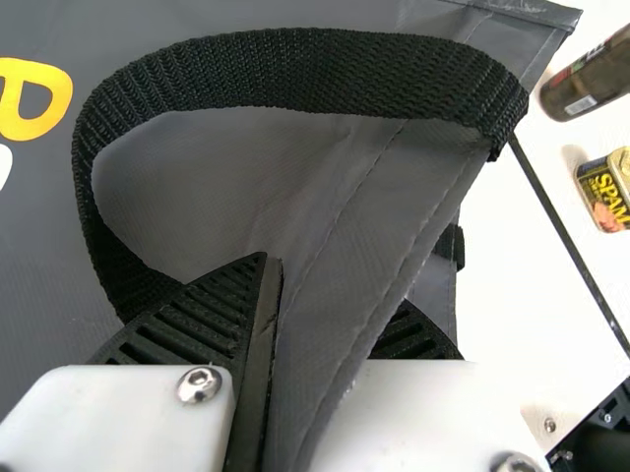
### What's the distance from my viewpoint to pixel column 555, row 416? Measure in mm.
408 mm

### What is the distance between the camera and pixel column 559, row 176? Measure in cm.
48 cm

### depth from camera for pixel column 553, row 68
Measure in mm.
504 mm

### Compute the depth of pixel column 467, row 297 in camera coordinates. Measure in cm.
40 cm

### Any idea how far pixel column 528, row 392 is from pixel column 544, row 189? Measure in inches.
9 in

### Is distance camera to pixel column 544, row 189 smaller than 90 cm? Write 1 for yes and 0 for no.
1

